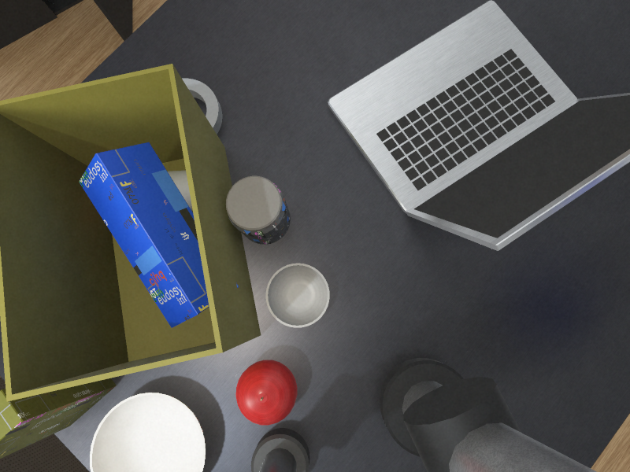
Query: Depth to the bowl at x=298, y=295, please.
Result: Close to 58.1 centimeters.
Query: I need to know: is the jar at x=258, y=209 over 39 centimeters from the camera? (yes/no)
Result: yes
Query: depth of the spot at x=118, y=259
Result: The depth is 59.8 centimeters.
